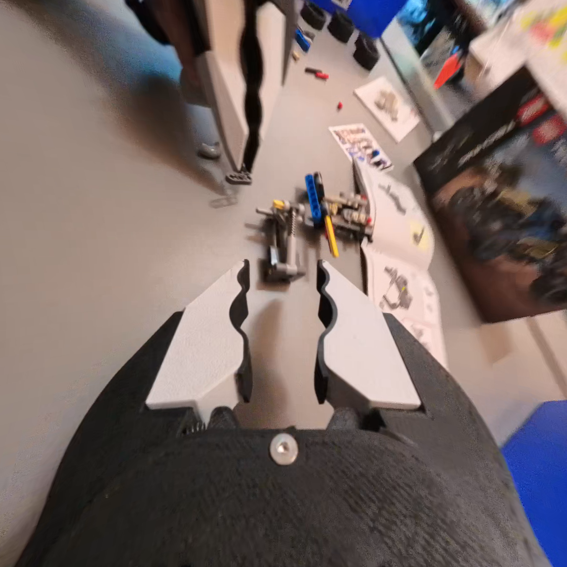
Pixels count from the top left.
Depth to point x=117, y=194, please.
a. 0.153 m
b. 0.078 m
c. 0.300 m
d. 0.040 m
a.
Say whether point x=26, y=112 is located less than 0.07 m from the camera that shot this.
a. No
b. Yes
a.
